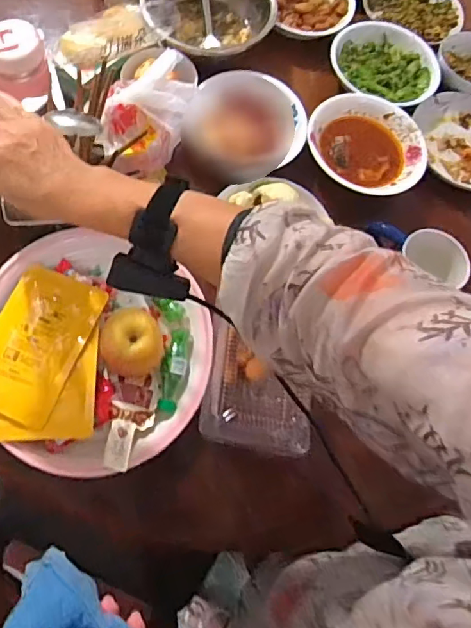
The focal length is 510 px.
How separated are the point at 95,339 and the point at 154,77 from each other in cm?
34.6

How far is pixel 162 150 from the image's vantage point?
0.67 meters

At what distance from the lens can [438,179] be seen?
0.85 metres

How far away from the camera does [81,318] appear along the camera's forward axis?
636 millimetres

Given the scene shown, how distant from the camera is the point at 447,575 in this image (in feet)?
1.06

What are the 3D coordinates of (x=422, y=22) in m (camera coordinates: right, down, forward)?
(0.360, -0.570, 0.944)

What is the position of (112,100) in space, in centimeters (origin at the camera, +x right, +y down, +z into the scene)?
(-16.1, -28.0, 60.3)

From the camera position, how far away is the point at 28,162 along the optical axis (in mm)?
383

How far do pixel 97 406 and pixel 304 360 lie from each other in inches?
12.66

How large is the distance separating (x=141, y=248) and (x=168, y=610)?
27.46 inches

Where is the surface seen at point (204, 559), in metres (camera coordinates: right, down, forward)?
(-0.063, 0.377, 0.931)

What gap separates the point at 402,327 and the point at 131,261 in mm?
220

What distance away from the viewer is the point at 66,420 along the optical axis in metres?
0.59

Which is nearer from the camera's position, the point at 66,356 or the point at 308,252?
the point at 308,252

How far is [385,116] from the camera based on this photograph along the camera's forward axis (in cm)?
82.1

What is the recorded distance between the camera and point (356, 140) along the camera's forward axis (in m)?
0.80

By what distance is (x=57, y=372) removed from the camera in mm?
604

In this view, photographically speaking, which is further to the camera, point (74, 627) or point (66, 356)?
point (66, 356)

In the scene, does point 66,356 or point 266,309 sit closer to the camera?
point 266,309

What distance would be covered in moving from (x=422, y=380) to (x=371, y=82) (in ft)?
2.29

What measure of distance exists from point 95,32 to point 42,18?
225 millimetres
